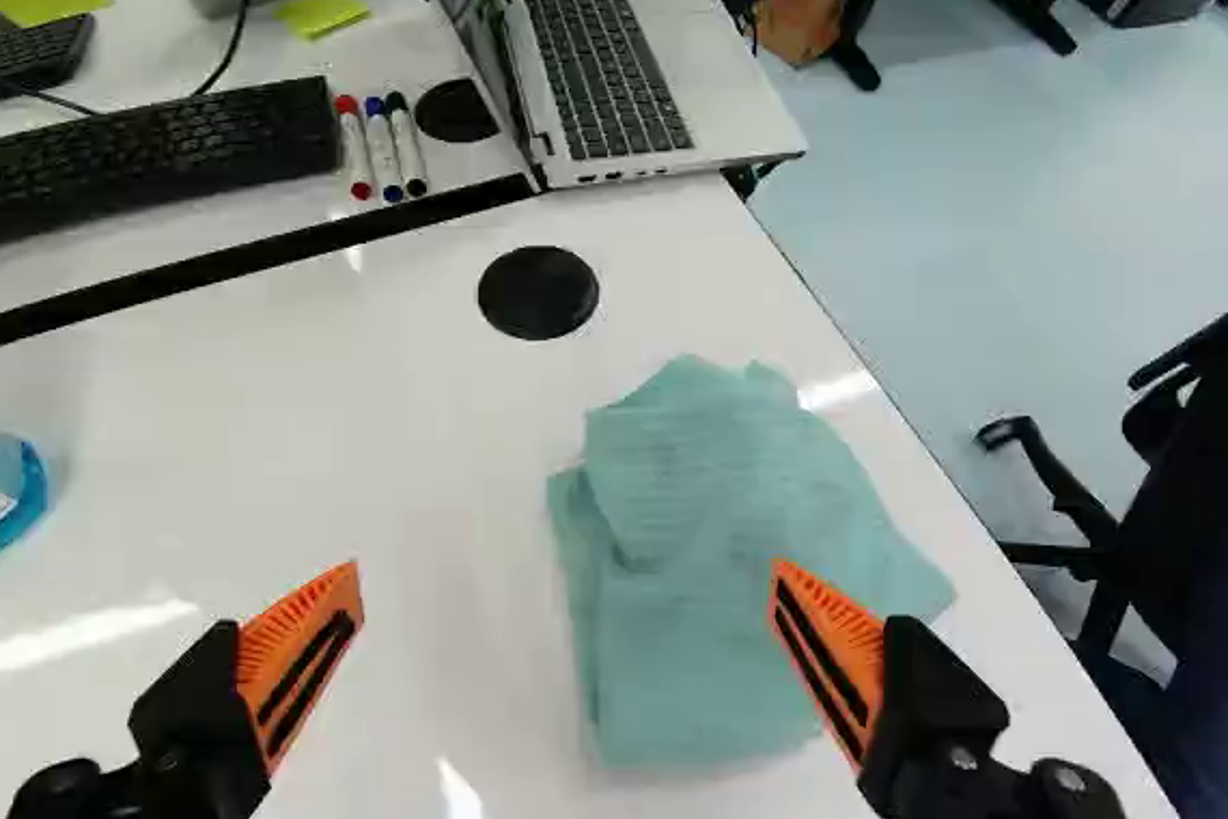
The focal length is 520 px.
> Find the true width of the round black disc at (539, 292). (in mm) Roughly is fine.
The true width of the round black disc at (539, 292) is 89 millimetres.
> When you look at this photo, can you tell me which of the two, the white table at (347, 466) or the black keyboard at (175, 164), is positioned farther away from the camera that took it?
Comparing the white table at (347, 466) with the black keyboard at (175, 164), the object at greater depth is the black keyboard.
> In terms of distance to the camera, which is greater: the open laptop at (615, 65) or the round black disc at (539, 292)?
As for the open laptop at (615, 65) and the round black disc at (539, 292), the farther away is the open laptop.
